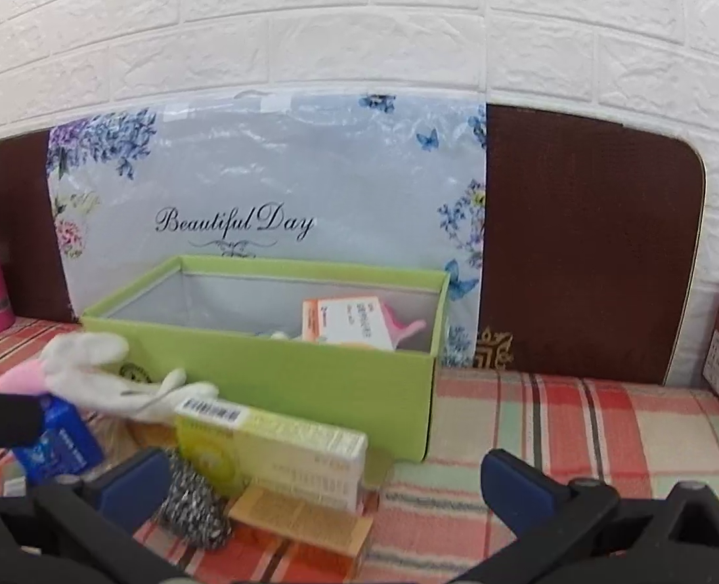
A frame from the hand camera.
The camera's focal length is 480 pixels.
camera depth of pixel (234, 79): 435 millimeters
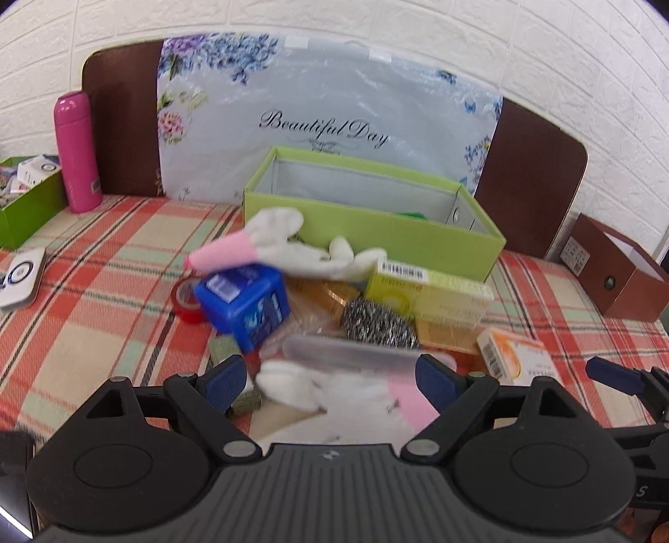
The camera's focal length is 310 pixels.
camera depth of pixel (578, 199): 437 millimeters
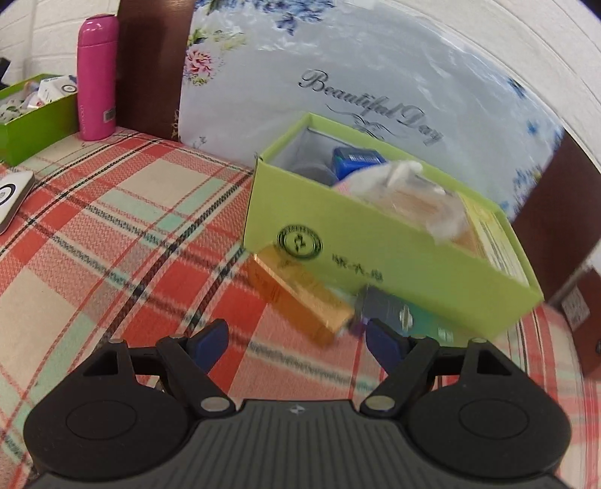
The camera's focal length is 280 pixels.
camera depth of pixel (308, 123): 296 millimeters
